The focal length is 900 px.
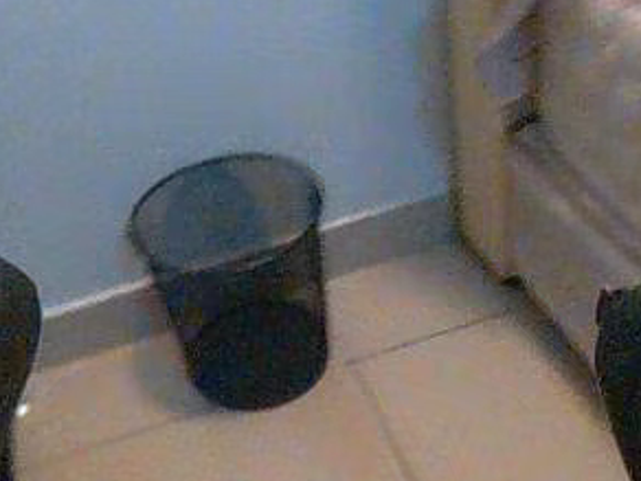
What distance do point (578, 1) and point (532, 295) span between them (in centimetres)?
41.0

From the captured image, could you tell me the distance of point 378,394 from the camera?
1.148 m

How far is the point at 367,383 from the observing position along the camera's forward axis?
3.823 ft

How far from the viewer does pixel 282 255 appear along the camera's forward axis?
1019 millimetres

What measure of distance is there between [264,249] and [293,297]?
0.626ft

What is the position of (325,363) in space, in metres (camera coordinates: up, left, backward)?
(-0.163, -0.006, -1.190)

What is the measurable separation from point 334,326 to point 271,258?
27.1 cm

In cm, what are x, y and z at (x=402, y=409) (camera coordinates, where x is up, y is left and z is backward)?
(-20.9, -10.0, -112.1)

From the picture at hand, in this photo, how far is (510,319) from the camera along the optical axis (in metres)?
1.223

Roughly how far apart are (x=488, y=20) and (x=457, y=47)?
0.110 metres

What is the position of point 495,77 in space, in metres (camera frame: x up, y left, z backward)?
(0.183, -0.196, -1.033)

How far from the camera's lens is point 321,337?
44.88 inches

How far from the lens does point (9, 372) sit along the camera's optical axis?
0.295 ft

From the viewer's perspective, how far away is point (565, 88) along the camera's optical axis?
3.115 feet

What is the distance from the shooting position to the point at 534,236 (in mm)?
1106

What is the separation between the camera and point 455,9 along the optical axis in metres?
1.085
